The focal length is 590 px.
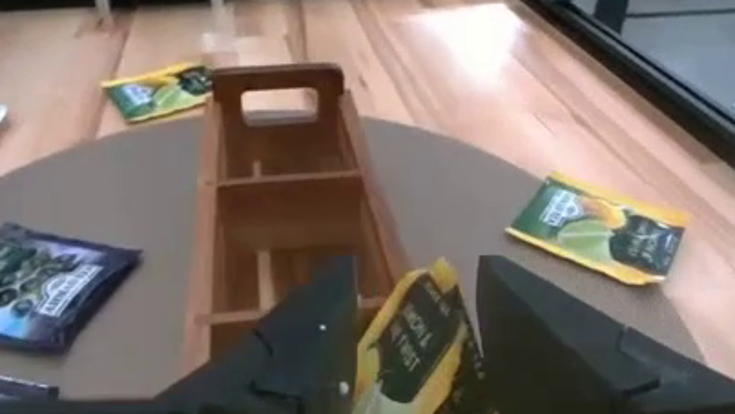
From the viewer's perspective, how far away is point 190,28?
0.520 metres

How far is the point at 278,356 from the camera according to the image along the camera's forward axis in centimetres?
6.7

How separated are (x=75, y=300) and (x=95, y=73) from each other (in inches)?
9.78

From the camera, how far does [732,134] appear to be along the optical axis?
36.4cm

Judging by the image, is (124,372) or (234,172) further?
(234,172)

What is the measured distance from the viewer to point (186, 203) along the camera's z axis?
32.0 centimetres

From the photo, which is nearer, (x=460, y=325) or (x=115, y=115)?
(x=460, y=325)

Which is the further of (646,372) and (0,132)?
(0,132)

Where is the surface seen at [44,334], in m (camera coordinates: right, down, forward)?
(-0.131, 0.052, 0.242)

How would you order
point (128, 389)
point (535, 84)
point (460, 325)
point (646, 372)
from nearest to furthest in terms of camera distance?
point (646, 372)
point (460, 325)
point (128, 389)
point (535, 84)

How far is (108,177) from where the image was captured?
33.6 centimetres

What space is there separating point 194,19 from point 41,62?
5.53 inches

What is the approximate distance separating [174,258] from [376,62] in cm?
25.5

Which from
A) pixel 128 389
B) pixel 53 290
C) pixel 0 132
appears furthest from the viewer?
pixel 0 132

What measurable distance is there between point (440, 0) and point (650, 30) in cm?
263.7

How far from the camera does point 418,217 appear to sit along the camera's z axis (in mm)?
317

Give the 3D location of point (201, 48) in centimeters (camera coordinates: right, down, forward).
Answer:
(-13.8, -13.3, 48.8)

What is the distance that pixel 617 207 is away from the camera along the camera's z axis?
32.0cm

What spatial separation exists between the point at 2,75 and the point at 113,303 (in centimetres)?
27.7

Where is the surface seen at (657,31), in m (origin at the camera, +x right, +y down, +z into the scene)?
(1.393, -0.841, 2.782)

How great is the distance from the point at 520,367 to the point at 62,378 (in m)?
0.206

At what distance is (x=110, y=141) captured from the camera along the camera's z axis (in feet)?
1.200

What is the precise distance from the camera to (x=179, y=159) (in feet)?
1.160
